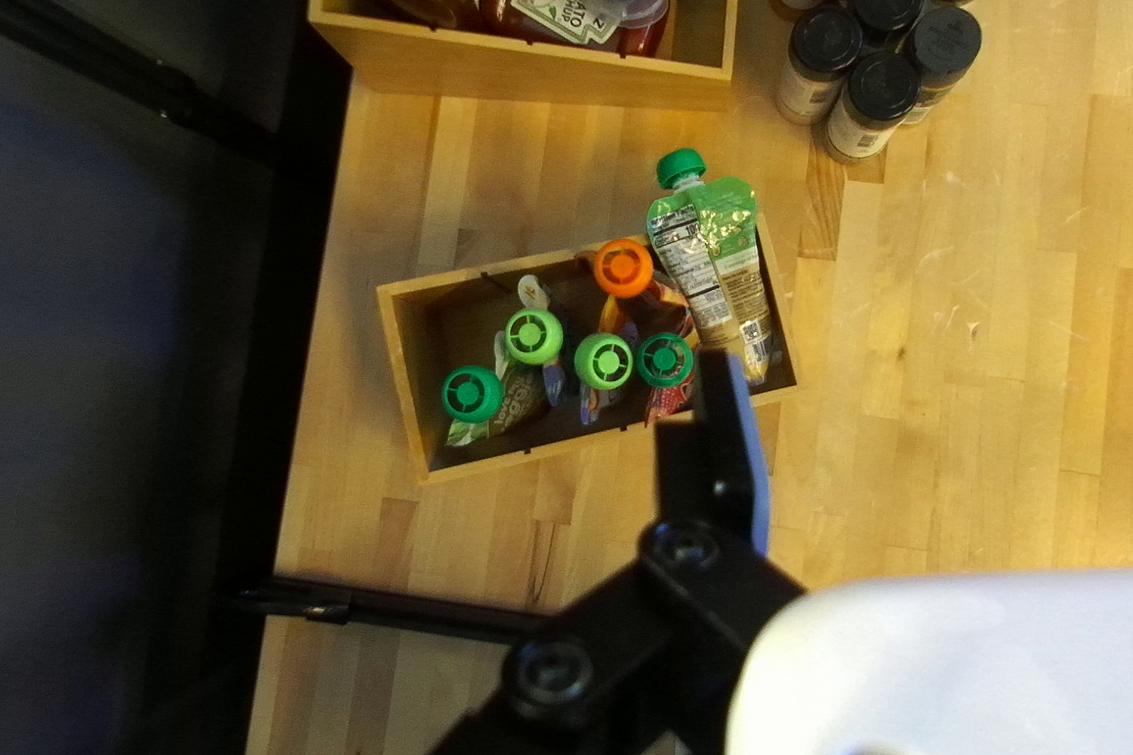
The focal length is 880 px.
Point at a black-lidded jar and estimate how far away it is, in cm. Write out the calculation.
Location: (825, 37)
Endpoints: (788, 51), (844, 79)
Apparent size = √((844 - 788)² + (79 - 51)²) = 63 px
Physical size ≈ 4.0 cm
Distance = focal length × physical size / apparent size = 880 × 4.0 / 63 = 55.9 cm
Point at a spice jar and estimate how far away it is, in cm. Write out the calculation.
Location: (881, 87)
Endpoints: (841, 92), (898, 123)
Apparent size = √((898 - 841)² + (123 - 92)²) = 65 px
Physical size ≈ 4.0 cm
Distance = focal length × physical size / apparent size = 880 × 4.0 / 65 = 54.2 cm
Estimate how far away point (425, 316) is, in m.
0.633
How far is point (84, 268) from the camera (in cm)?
65.8
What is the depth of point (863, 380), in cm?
63.1
